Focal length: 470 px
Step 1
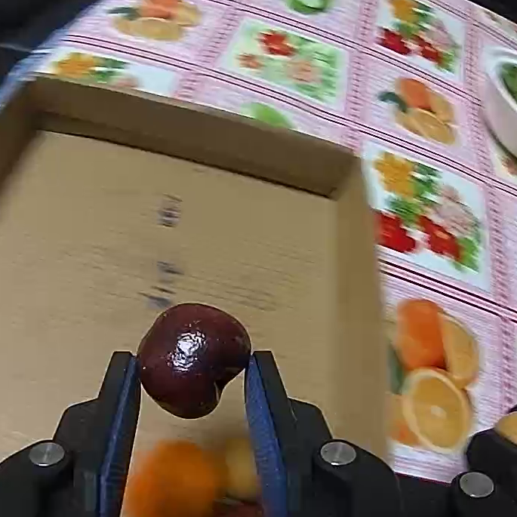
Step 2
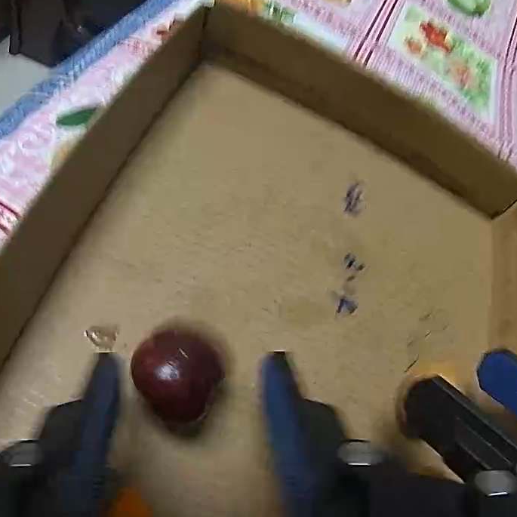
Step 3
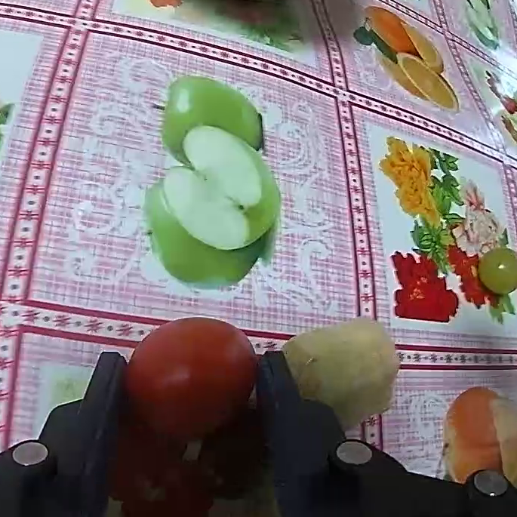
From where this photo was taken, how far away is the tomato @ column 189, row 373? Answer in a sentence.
From where the picture was taken, the tomato @ column 189, row 373 is about 10.6 centimetres away.
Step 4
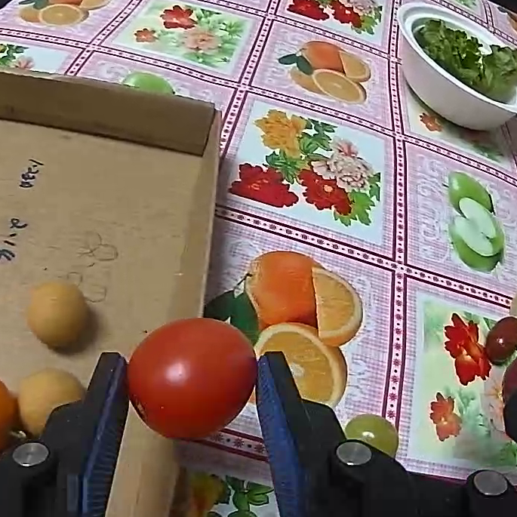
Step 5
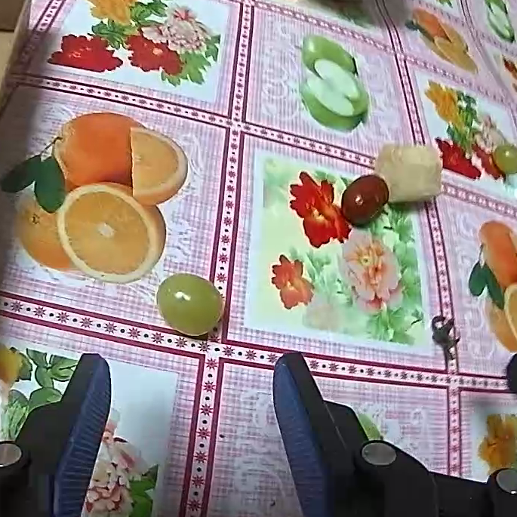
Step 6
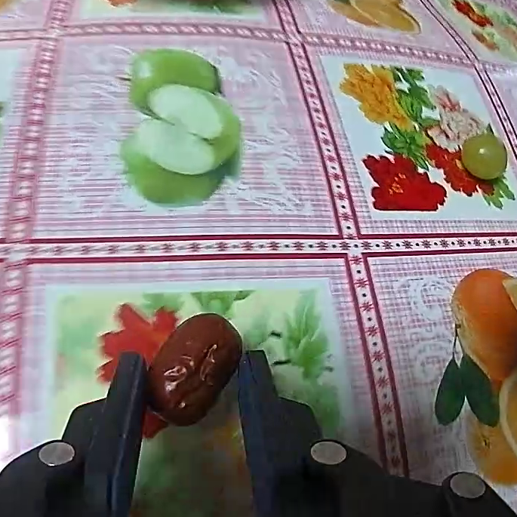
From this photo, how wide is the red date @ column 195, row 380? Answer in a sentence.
The breadth of the red date @ column 195, row 380 is about 1.9 centimetres.
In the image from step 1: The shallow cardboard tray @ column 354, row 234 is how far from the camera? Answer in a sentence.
The shallow cardboard tray @ column 354, row 234 sits 23.6 centimetres from the camera.
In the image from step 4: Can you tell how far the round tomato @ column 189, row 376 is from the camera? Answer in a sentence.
The distance from the camera to the round tomato @ column 189, row 376 is 10.6 centimetres.
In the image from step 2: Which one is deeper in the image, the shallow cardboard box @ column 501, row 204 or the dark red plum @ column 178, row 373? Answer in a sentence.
Looking at the dark red plum @ column 178, row 373 and the shallow cardboard box @ column 501, row 204, the one further back is the shallow cardboard box.
